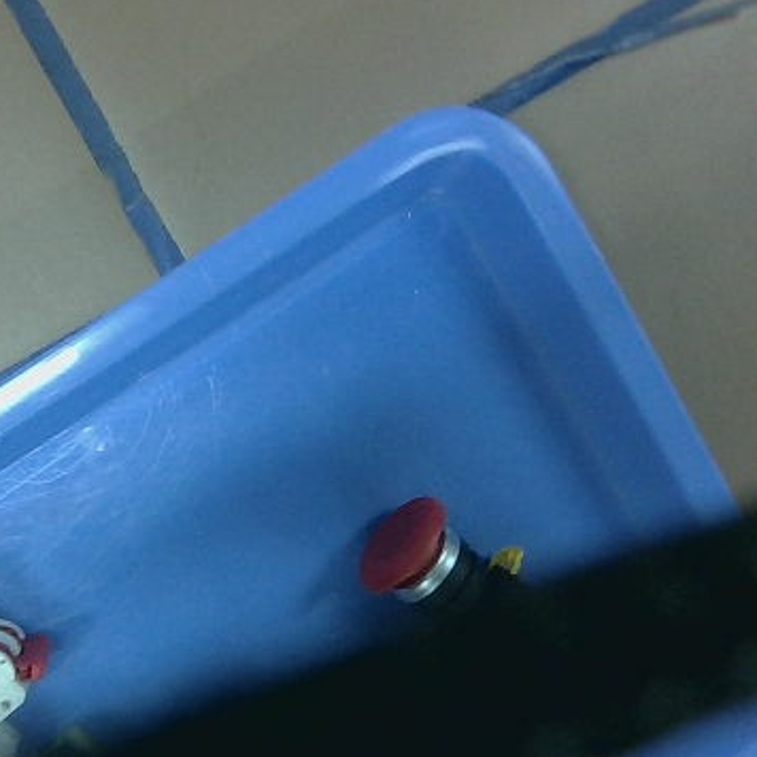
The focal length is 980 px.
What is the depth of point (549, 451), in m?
0.35
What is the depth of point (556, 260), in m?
0.31
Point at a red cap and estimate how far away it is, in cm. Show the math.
Pixel: (402, 549)
Edge pixels: (365, 586), (443, 508)
Apparent size = sqrt((443 - 365)**2 + (586 - 508)**2) = 110 px
Physical size ~ 3.8 cm
Depth = focal length * physical size / apparent size = 980 * 3.8 / 110 = 33.9 cm
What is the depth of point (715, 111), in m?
0.34
